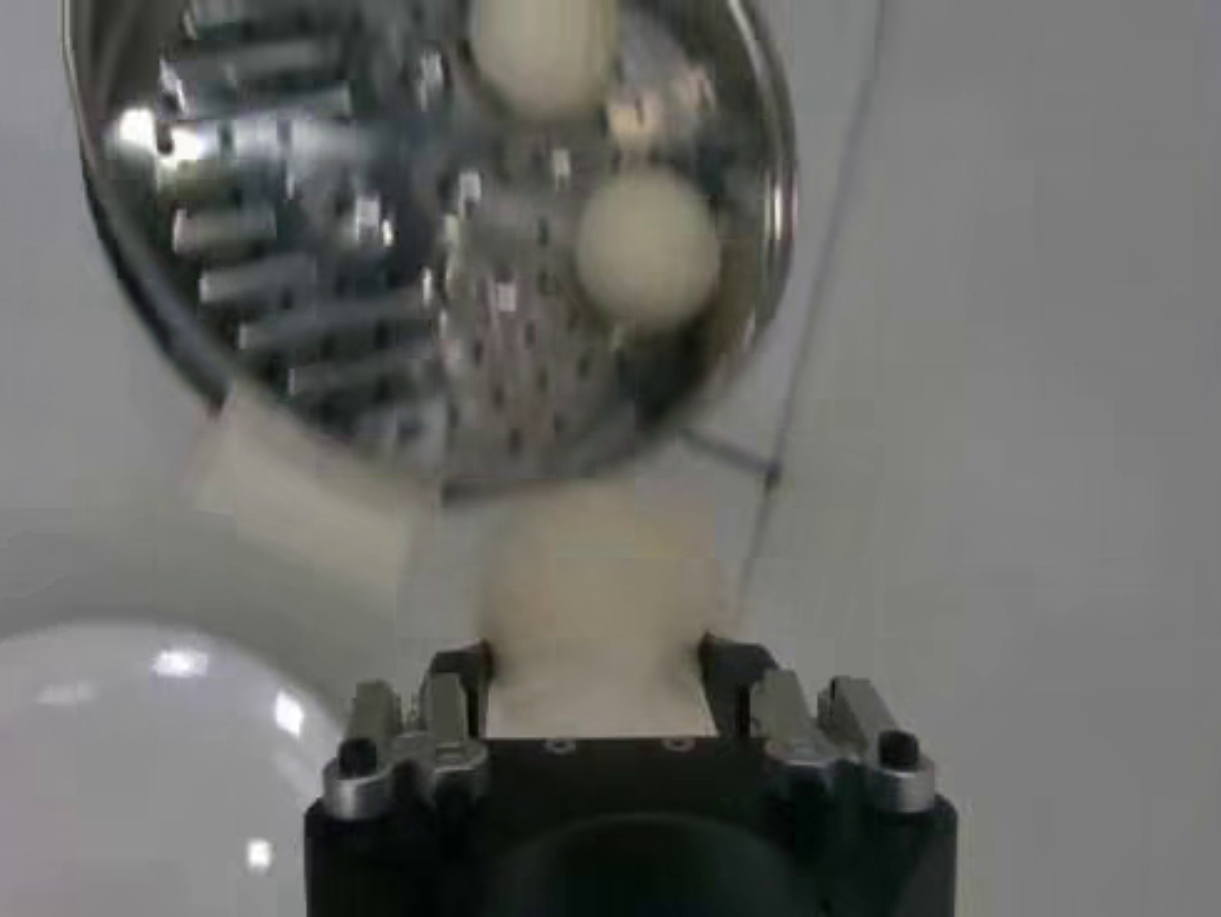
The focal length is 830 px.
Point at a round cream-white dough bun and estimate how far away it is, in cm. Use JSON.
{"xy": [541, 38], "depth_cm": 36.9}
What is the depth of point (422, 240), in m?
0.38
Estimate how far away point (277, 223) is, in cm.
35.1
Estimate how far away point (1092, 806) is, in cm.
54.4
